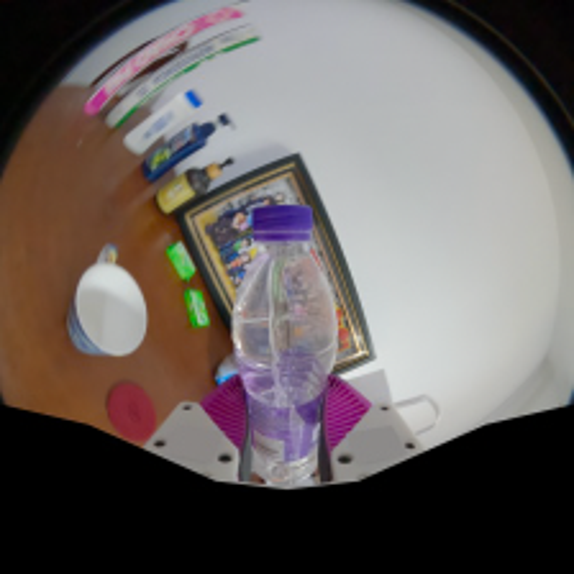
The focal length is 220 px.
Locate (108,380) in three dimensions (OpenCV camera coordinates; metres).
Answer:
(-0.245, 0.129, 0.206)

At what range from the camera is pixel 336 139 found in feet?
1.640

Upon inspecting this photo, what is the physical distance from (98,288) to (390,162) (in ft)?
2.262

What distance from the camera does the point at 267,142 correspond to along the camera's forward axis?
512mm

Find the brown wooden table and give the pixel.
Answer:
[65, 193]

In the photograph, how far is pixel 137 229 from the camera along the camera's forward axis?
1.172 ft

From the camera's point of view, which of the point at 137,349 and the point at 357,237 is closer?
the point at 137,349

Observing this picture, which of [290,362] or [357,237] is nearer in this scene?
[290,362]

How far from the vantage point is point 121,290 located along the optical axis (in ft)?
0.671

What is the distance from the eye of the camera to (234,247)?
1.745 ft

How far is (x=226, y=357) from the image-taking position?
51.0 cm

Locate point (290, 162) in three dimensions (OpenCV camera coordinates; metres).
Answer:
(0.006, -0.292, 0.476)

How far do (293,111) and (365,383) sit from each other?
0.743 meters

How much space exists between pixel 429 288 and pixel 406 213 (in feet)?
0.801

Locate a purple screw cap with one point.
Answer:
(283, 224)

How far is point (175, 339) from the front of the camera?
0.378 metres

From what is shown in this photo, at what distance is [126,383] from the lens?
0.771 feet

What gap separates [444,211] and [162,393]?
83.1 centimetres

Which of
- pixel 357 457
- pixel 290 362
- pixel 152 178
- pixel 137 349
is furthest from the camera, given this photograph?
pixel 152 178
